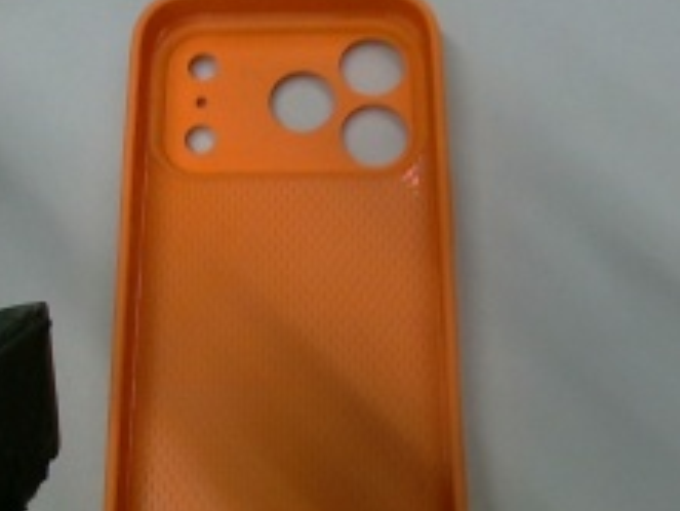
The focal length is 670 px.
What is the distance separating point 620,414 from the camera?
15.2cm

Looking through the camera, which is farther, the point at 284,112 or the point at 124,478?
the point at 284,112

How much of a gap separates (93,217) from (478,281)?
95 millimetres

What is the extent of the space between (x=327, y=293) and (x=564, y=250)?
58 mm

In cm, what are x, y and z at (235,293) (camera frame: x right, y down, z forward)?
(-2.5, 0.9, 15.7)

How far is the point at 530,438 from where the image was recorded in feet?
0.492

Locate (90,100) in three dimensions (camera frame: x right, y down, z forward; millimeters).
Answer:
(-65, -41, 173)

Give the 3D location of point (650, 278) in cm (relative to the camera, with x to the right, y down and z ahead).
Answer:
(7.4, 0.6, 16.2)

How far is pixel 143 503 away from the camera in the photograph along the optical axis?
0.470 ft

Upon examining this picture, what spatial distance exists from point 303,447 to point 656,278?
0.093m

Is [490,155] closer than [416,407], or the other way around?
[416,407]

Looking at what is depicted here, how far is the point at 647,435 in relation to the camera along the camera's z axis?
15.1 centimetres

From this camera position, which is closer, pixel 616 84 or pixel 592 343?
pixel 592 343

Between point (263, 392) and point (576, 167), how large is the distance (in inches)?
3.74

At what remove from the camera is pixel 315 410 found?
0.149 meters

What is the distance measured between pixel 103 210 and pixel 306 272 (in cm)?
5.3

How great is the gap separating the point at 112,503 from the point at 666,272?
138 mm

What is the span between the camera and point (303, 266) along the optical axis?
0.159m

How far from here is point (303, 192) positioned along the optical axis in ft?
0.540

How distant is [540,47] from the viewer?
180 mm

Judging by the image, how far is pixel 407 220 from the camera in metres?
0.163
